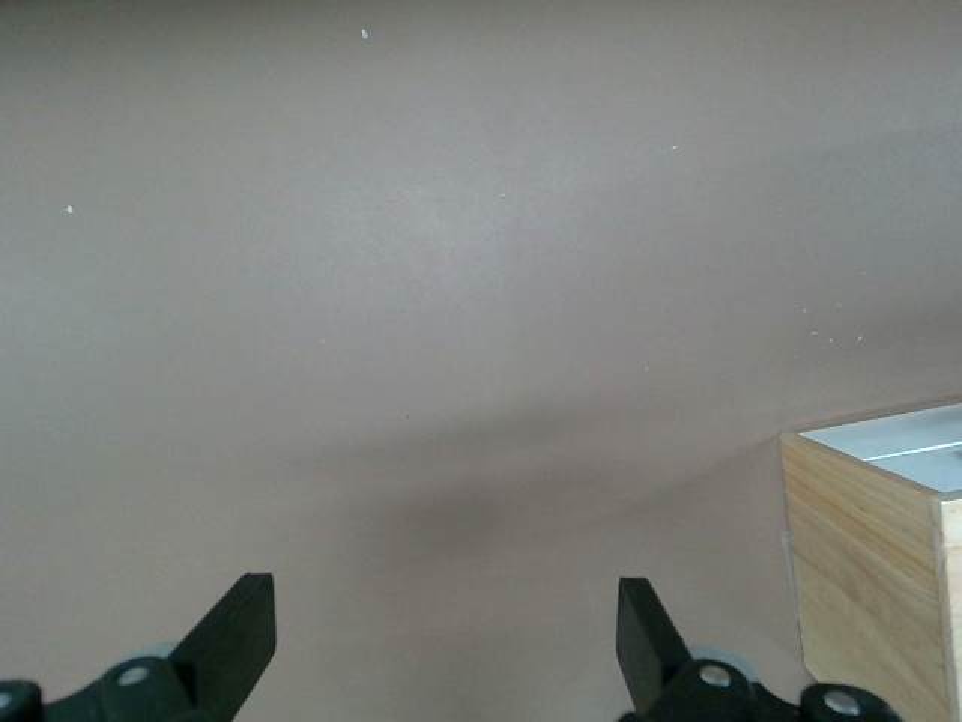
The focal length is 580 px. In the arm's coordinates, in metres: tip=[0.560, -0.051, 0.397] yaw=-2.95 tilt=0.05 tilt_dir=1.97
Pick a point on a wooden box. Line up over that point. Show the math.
Wooden box: pixel (874, 488)
Spot straight below the gripper: (471, 373)
Offset right in the image ≈ 0.316 m
Offset up in the image ≈ -0.079 m
Image right, in the arm's axes = (cos(yaw), sin(yaw)) = (cos(-2.95), sin(-2.95)) = (-0.982, -0.190)
Image up, in the arm's axes = (-sin(yaw), cos(yaw)) = (0.190, -0.982)
Move = offset right × image right + offset up × image up = 0.316 × (-0.982, -0.190) + (-0.079) × (0.190, -0.982) = (-0.325, 0.018) m
Target = tip + move = (0.560, -0.051) + (-0.325, 0.018) = (0.235, -0.033) m
Length of the move = √((-0.325)² + 0.018²) = 0.325 m
Lined up to begin with (within 0.02 m)? 0.325 ≥ 0.02, so no
